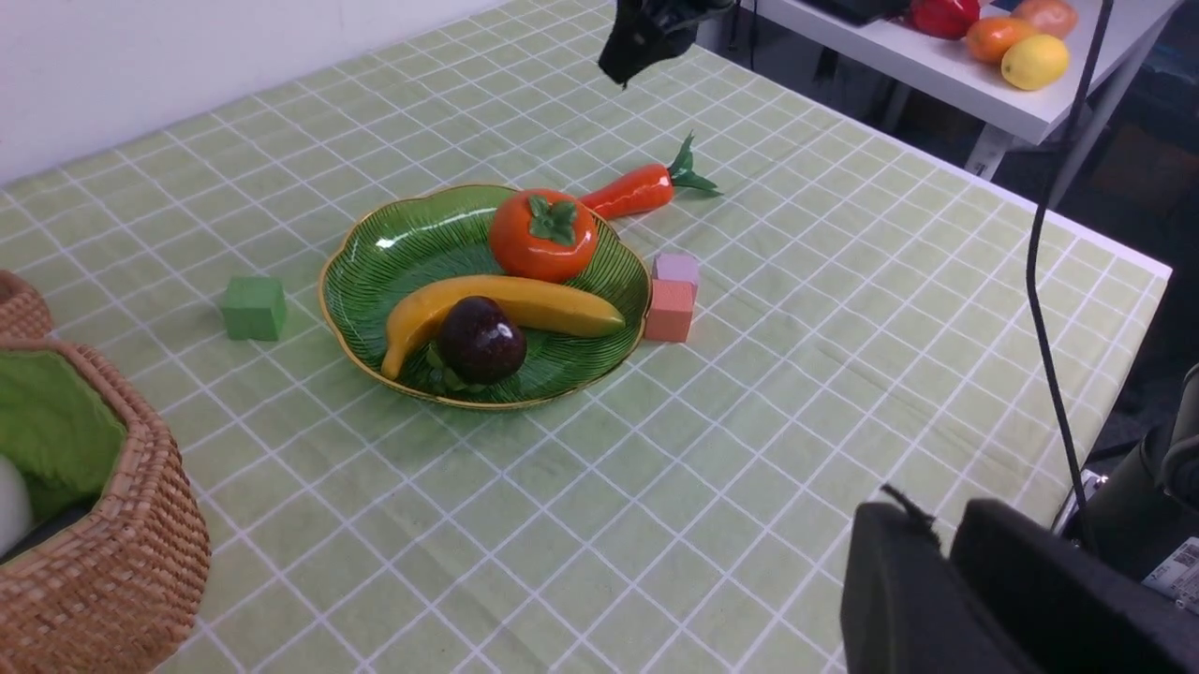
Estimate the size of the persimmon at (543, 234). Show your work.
Physical size ≈ 8.5 cm
Opposite edges: (492, 226), (597, 244)
Size in the image = √((597 - 492)² + (244 - 226)²) = 107 px
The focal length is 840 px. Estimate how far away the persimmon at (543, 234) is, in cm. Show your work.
Distance = focal length × physical size / size in the image = 840 × 8.5 / 107 = 66.7 cm
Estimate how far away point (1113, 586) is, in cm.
9.3
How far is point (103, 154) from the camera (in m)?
0.756
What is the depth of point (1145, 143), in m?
2.363
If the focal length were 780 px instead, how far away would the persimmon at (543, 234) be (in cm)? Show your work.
Distance = focal length × physical size / size in the image = 780 × 8.5 / 107 = 62.0 cm
